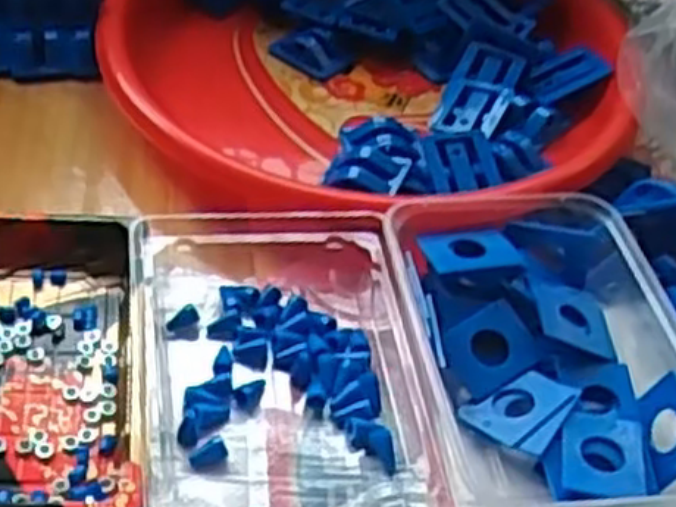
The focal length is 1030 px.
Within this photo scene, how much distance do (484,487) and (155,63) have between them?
32.3cm

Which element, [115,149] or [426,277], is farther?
[115,149]

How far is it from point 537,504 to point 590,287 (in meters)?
0.127

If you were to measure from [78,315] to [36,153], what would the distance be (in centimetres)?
13.0

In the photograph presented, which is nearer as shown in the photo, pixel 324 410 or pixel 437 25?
pixel 324 410

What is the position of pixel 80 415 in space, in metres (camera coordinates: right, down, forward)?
(-0.109, 0.068, 0.427)

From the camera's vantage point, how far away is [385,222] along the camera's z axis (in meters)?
0.480

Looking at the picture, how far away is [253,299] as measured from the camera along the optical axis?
481 millimetres

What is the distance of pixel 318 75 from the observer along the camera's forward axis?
623mm

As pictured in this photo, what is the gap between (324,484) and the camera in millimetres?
423

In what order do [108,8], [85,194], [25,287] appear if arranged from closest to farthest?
[25,287], [85,194], [108,8]

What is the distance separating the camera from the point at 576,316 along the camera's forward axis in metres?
0.486

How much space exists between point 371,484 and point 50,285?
6.96 inches

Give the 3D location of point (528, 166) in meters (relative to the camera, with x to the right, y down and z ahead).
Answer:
(0.100, -0.046, 0.563)

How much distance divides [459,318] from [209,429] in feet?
0.413

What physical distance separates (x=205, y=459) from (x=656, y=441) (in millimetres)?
191

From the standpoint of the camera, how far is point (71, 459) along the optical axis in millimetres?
410

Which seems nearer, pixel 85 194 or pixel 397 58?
pixel 85 194

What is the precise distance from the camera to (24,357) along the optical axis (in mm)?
443

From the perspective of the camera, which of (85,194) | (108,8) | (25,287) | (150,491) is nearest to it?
(150,491)

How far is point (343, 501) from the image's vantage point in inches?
16.44

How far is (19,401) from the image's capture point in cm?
42.6

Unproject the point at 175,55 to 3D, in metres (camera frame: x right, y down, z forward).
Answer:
(-0.098, -0.120, 0.621)
